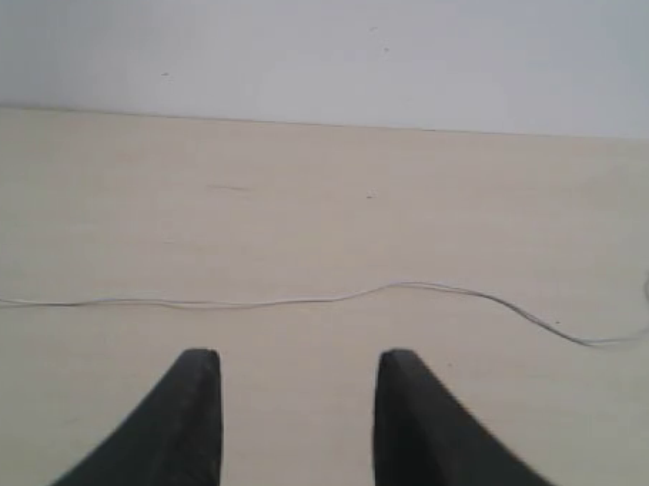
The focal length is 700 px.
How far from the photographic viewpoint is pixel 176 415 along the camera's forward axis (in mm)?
92

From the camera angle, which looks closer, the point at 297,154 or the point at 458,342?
the point at 458,342

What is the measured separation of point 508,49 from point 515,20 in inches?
1.06

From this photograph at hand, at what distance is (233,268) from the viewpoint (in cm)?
48.4

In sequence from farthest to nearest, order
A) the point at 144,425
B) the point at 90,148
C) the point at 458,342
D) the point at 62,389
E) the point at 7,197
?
1. the point at 90,148
2. the point at 7,197
3. the point at 458,342
4. the point at 62,389
5. the point at 144,425

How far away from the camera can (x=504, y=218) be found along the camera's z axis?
1.860 feet

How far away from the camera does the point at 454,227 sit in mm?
551

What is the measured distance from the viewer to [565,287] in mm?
494

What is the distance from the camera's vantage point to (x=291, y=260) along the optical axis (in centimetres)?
49.8

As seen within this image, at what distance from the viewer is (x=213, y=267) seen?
1.583ft

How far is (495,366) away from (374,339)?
0.072 m

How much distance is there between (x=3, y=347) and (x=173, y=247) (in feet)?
0.444

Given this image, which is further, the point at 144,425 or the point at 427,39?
the point at 427,39

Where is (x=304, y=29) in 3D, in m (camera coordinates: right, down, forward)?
(-0.018, -0.198, 0.640)

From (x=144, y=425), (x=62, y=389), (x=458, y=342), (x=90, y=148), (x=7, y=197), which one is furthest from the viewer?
(x=90, y=148)

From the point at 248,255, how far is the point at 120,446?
16.29 inches

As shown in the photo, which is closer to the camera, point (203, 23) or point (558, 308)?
point (558, 308)

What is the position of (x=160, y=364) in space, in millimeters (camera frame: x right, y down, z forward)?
(-94, 69, 403)

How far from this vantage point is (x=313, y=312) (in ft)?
1.477

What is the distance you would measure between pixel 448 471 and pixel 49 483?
301 millimetres

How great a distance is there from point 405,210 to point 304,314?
161 millimetres

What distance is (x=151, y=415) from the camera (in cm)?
9.2

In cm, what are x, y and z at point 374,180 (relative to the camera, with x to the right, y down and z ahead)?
(4.3, -5.4, 60.7)
